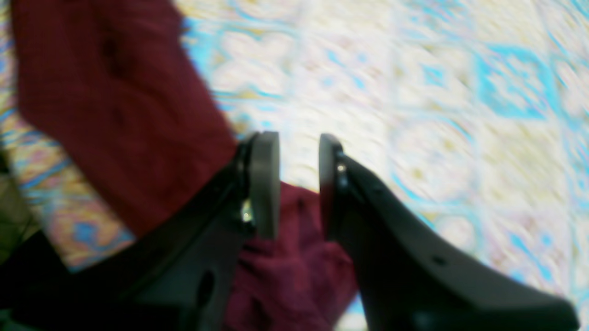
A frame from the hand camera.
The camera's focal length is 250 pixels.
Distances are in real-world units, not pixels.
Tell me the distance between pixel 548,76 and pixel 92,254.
around 462 millimeters
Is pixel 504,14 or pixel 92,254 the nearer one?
pixel 92,254
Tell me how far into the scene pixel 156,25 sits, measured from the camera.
around 242 millimeters
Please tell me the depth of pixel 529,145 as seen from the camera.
around 242 millimeters
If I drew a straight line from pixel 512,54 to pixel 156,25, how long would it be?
around 367 millimeters
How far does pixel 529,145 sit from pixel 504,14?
around 152 millimeters
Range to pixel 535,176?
around 236 millimeters
